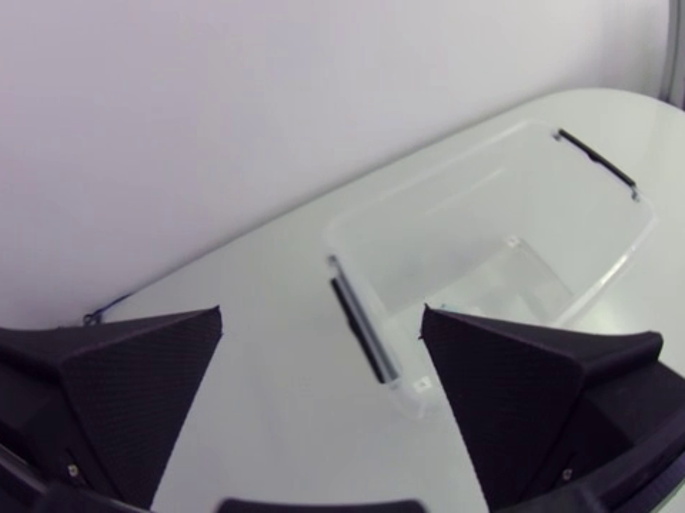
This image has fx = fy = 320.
- how far away is the point at [341, 386] from the camera in this shot
Give it in centimetres.
- The depth of the point at [341, 386] is 37.3 cm.
- What's the depth to the point at [387, 235]? Give it in centimetres.
- Measured from the camera, the point at [387, 235] is 40.2 cm away.
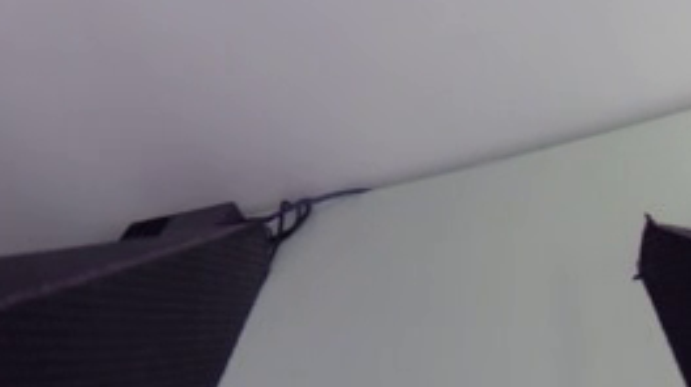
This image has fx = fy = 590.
- how far away is the point at [3, 150] from the camera in this shot
Give it in centimetres.
- The depth of the point at [3, 150] is 103.6 cm.
- What's the depth to the point at [488, 53]? Give it in centimetres.
- Measured from the camera, the point at [488, 53] is 68.0 cm away.
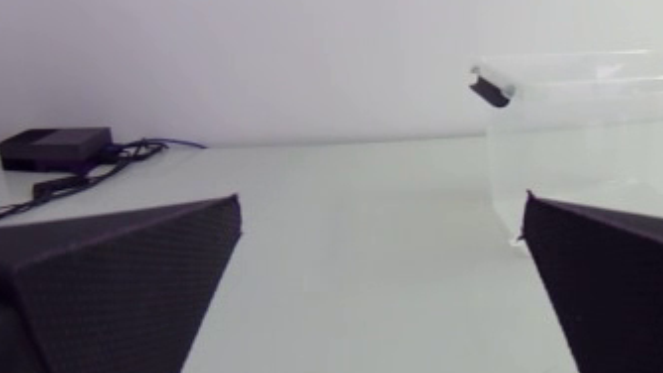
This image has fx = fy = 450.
- how far away is the point at [399, 78] from the camera in this shot
Give it in centimetres.
- The depth of the point at [399, 78] is 76.1 cm.
- What's the depth to the point at [292, 336]? Give it in centimetres.
- Measured from the camera, the point at [292, 336] is 35.5 cm away.
